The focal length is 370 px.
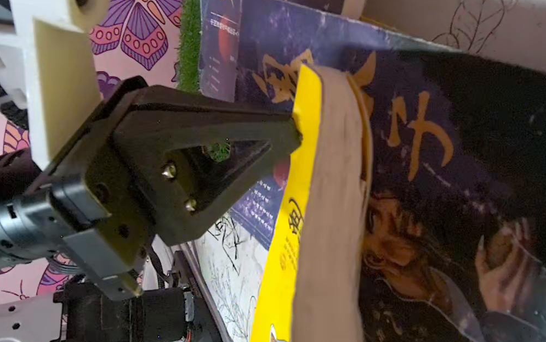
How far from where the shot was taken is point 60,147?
17.8 centimetres

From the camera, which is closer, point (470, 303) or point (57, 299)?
point (470, 303)

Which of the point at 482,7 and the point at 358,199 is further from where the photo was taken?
the point at 482,7

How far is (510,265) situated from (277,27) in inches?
6.11

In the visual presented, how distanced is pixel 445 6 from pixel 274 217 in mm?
153

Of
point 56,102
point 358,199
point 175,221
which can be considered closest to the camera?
point 358,199

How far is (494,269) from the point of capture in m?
0.135

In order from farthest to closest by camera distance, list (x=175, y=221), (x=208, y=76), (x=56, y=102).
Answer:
(x=208, y=76) → (x=175, y=221) → (x=56, y=102)

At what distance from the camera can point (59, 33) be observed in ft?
0.523

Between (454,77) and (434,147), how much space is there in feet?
0.092

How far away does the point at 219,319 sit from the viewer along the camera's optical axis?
0.447 m

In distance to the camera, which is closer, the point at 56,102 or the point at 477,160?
the point at 477,160

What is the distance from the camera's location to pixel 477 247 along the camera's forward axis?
0.139m

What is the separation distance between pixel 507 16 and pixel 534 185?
86 millimetres

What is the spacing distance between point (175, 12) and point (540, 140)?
68.2 cm

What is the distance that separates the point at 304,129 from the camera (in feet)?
0.579

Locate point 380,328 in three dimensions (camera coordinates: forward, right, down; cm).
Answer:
(18.3, 5.5, 7.4)

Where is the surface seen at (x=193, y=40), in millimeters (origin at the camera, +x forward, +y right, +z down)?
(541, -108, -173)

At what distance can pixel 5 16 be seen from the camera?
0.145 metres

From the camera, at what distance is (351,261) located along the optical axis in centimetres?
8.1

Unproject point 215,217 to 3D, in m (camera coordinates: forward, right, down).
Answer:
(0.197, -0.028, 0.022)

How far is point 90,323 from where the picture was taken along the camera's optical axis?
43.4cm

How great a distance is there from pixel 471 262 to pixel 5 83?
0.208 metres
